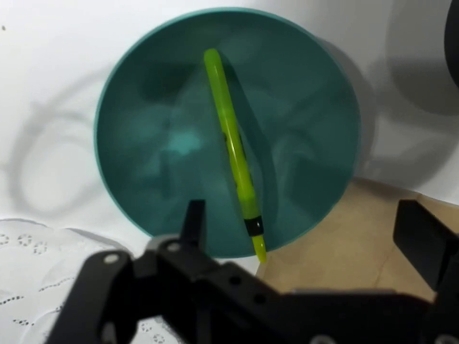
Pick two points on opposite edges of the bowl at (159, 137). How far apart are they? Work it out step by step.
Actual span ≈ 16.9 cm
Edge pixels: (103, 88), (353, 172)
Span in the image = √((353 - 103)² + (172 - 88)²) = 264 px
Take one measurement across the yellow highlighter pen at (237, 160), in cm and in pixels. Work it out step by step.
Actual span ≈ 16.2 cm
Edge pixels: (209, 49), (263, 262)
Span in the image = √((263 - 209)² + (262 - 49)²) = 220 px
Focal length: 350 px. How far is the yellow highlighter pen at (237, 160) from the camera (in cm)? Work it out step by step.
Distance = focal length × actual span / span in the image = 350 × 16.2 / 220 = 25.8 cm
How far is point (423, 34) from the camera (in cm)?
26.6
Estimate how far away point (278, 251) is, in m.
0.35
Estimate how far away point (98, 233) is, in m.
0.32
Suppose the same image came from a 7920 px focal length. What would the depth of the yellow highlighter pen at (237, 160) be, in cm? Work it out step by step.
Distance = focal length × actual span / span in the image = 7920 × 16.2 / 220 = 583.2 cm
